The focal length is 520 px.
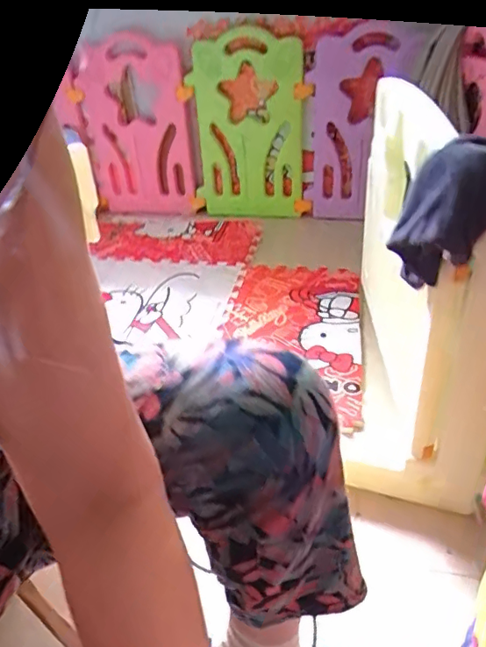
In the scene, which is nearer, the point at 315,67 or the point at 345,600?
the point at 345,600

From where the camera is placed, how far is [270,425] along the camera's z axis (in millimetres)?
345

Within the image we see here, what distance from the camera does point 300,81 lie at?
1.528m

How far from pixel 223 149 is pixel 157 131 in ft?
0.801

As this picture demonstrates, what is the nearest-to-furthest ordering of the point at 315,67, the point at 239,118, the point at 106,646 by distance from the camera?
the point at 106,646, the point at 315,67, the point at 239,118

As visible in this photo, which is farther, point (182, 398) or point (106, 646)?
point (182, 398)

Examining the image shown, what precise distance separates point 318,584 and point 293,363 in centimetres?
25.5

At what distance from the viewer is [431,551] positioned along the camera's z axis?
801mm

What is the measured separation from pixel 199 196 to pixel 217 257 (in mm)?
370

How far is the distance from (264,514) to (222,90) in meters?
1.534

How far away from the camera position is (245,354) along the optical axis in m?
0.371

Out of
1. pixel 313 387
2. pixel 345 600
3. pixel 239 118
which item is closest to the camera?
pixel 313 387

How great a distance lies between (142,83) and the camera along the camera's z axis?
1702 millimetres

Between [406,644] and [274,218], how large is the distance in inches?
52.61

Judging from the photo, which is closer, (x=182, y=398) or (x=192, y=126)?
(x=182, y=398)

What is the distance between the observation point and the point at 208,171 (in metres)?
1.784

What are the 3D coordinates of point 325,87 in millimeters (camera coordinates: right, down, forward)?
(234, -674, 1485)

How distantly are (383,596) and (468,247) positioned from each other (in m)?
0.535

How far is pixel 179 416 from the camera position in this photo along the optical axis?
36.3cm

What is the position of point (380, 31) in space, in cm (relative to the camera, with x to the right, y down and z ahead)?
(34.3, -72.8, 130.1)

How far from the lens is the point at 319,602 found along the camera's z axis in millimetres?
504

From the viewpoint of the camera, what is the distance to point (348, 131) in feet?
4.945

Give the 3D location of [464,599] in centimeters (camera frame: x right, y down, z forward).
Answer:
(31.7, 39.4, 74.5)
